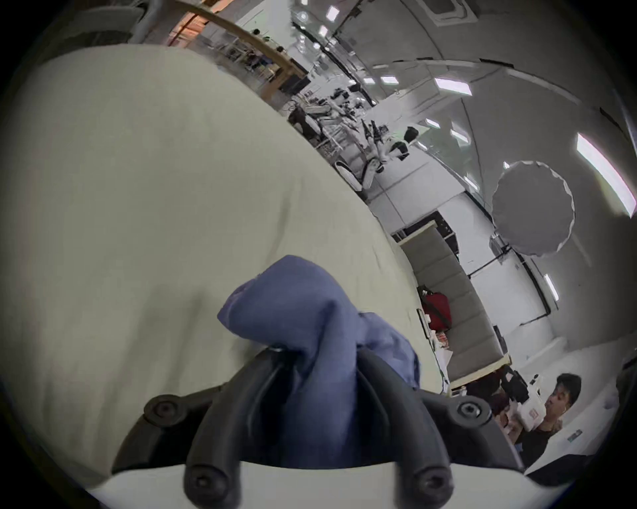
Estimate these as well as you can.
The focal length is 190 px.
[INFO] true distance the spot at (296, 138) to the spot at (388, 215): 9.2 feet
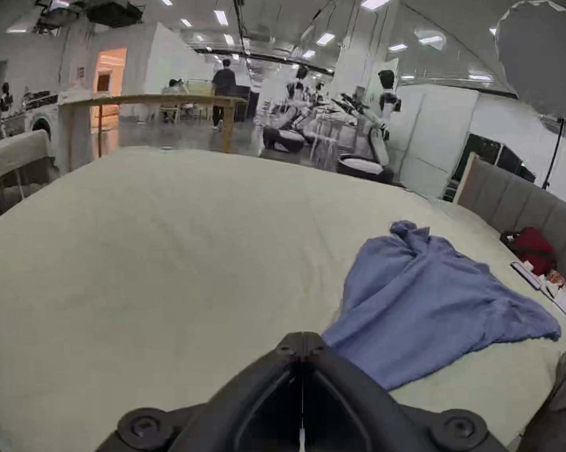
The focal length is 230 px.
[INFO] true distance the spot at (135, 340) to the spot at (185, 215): 1.0 feet
